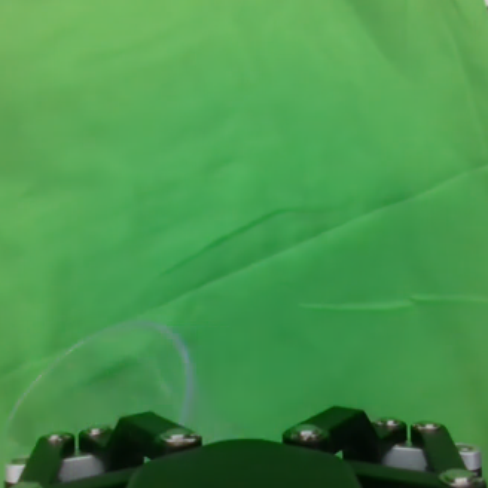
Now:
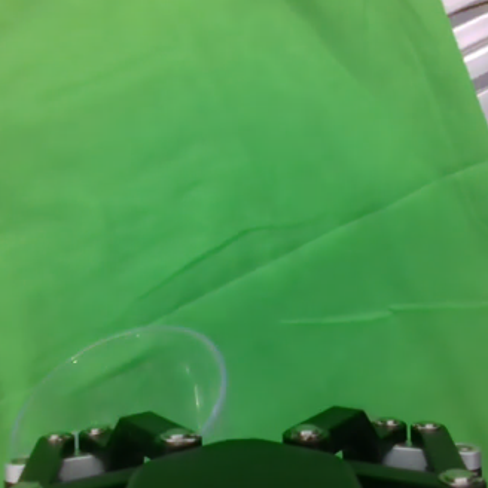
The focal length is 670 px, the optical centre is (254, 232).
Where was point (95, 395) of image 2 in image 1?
[115, 368]
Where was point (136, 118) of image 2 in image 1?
[172, 90]
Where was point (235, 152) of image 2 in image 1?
[268, 131]
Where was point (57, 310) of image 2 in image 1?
[81, 279]
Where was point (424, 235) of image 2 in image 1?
[450, 227]
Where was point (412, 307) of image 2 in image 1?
[434, 298]
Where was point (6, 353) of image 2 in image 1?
[28, 320]
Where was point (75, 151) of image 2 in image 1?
[109, 119]
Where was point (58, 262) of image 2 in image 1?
[86, 231]
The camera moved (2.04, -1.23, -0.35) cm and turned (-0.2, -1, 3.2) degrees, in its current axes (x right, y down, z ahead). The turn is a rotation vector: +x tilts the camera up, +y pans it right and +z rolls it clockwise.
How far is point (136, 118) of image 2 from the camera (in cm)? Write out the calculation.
Match in image 1: (172, 90)
Lens distortion: small
With the camera's turn undone = (172, 90) rotated by (0.2, 1, -3.2) degrees = (176, 92)
Disparity in x = 176 - 136 = 40 px
Pixels from centre = 176 - 254 = -78 px
Depth = (focal length * move right - pixels from centre * move ahead) / disparity = (670 * 2.04 - (-78) * (-0.35)) / 40 = (1366.8 - 27.3) / 40 = 1339.5 / 40 = 33.5 cm
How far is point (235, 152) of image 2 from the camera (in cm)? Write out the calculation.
Match in image 1: (268, 131)
Lens distortion: small
With the camera's turn undone = (268, 131) rotated by (0.2, 1, -3.2) degrees = (274, 128)
Disparity in x = 274 - 235 = 39 px
Pixels from centre = 274 - 254 = 20 px
Depth = (focal length * move right - pixels from centre * move ahead) / disparity = (670 * 2.04 - 20 * (-0.35)) / 39 = (1366.8 - (-7)) / 39 = 1373.8 / 39 = 35.2 cm
